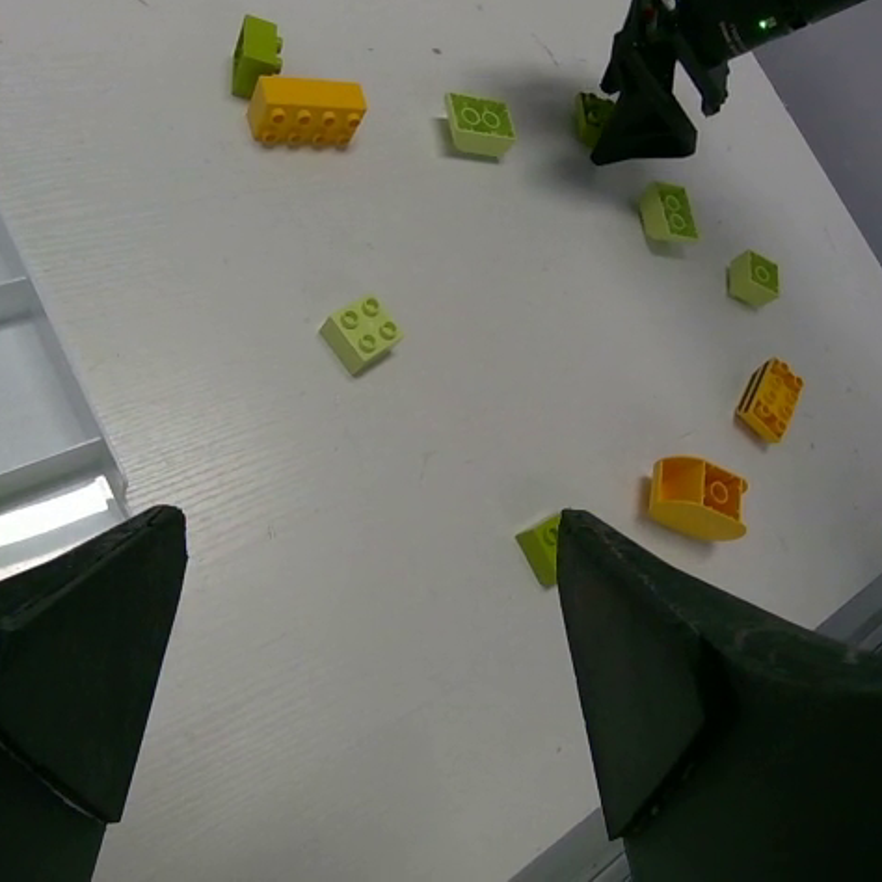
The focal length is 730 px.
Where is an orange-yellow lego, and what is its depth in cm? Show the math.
Pixel: (773, 389)
Edges: (746, 388), (793, 409)
Span in pixels = sqrt((793 - 746)**2 + (409 - 388)**2) = 51 px
Actual span ~ 3.6 cm
Depth = focal length * actual span / span in pixels = 730 * 3.6 / 51 = 51.5 cm
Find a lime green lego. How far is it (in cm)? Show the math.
Pixel: (360, 332)
Edges: (335, 351), (387, 314)
Span in pixels = sqrt((387 - 335)**2 + (351 - 314)**2) = 64 px
Actual span ~ 3.5 cm
Depth = focal length * actual span / span in pixels = 730 * 3.5 / 64 = 39.9 cm
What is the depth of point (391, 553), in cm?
38.4
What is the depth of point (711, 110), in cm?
48.7
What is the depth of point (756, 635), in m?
0.082
